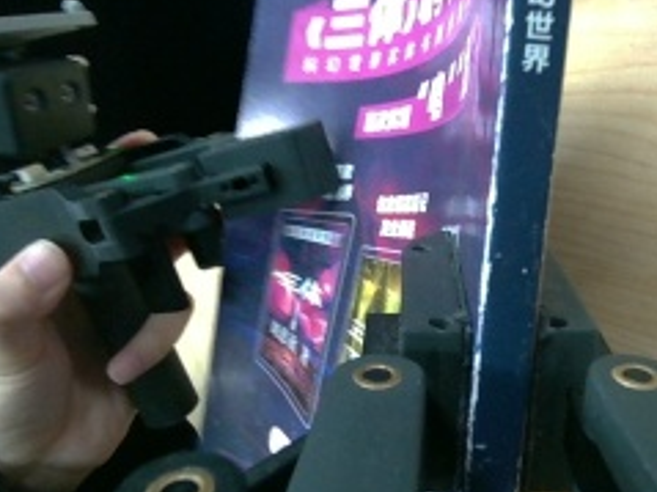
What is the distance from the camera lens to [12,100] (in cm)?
22.5

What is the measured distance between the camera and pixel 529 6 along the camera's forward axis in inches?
2.60

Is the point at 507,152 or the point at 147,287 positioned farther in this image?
the point at 147,287

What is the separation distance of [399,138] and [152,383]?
0.16m

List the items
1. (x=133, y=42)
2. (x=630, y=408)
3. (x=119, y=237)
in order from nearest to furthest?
1. (x=630, y=408)
2. (x=119, y=237)
3. (x=133, y=42)

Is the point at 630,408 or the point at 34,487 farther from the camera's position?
the point at 34,487

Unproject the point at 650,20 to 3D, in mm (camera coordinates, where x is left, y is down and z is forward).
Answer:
(-134, -94, 230)

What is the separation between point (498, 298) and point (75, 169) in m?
0.20

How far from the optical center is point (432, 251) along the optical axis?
10.9cm

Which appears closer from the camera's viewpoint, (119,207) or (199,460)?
(199,460)

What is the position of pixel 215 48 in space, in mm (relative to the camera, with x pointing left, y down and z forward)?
(246, -443, 1384)

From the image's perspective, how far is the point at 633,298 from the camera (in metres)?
0.17

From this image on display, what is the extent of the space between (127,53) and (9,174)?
1175mm

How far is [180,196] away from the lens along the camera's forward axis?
0.634 ft

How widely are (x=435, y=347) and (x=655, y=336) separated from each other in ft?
0.38

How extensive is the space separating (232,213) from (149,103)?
123.0 cm

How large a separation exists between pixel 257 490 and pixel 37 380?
0.20 metres

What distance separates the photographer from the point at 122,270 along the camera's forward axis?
24.4 cm

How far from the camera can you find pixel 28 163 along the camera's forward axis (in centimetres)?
23.5

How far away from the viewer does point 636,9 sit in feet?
0.79

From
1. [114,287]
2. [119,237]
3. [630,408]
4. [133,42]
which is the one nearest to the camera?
[630,408]

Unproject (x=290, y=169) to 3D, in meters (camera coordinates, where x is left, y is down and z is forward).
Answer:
(0.011, -0.024, 0.188)

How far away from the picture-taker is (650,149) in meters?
0.20
